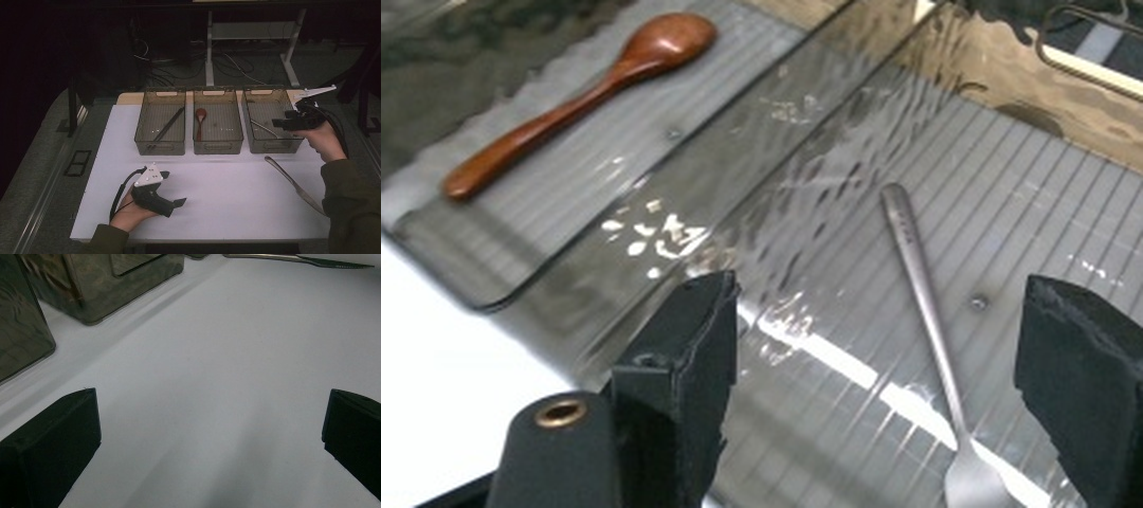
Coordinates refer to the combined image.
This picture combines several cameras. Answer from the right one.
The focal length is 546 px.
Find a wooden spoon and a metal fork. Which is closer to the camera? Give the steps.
Wooden spoon: at (665, 40), depth ≈ 32.1 cm
Metal fork: at (933, 346), depth ≈ 22.8 cm
Comparison: 22.8 < 32.1
Closer to the camera: metal fork
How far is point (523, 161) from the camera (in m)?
0.294
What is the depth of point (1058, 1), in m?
0.249
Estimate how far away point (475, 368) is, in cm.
23.4
